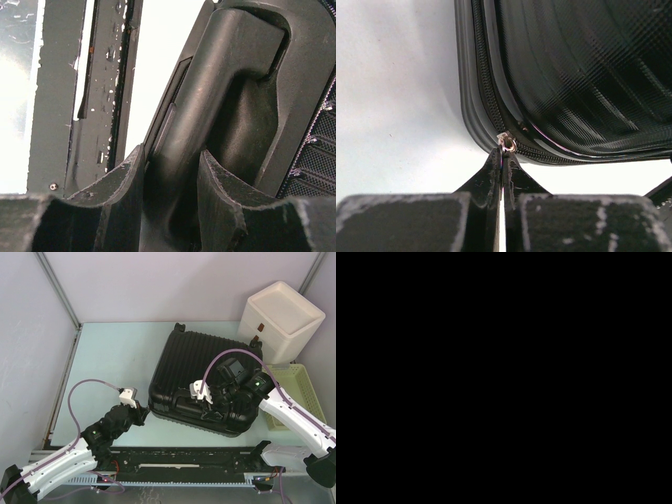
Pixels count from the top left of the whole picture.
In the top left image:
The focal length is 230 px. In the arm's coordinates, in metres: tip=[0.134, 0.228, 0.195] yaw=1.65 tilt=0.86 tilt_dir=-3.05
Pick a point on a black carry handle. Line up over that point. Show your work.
Black carry handle: pixel (211, 89)
Going straight down, the gripper lands at: (171, 151)
Gap right in the picture ≈ 0.024 m
Gap up in the picture ≈ 0.039 m
Picture right, in the arm's axes = (cos(yaw), sin(yaw)) = (cos(1.65), sin(1.65)) = (-0.079, 0.997)
Picture up, in the arm's axes = (-sin(yaw), cos(yaw)) = (-0.997, -0.079)
Move = gap right × picture right + gap up × picture up = 0.024 × (-0.079, 0.997) + 0.039 × (-0.997, -0.079) = (-0.041, 0.021) m
Goal = tip + move = (0.134, 0.228) + (-0.041, 0.021) = (0.093, 0.249) m
Length of the move = √((-0.041)² + 0.021²) = 0.046 m
Lined up to begin with (within 0.02 m)? 0.046 ≥ 0.02, so no
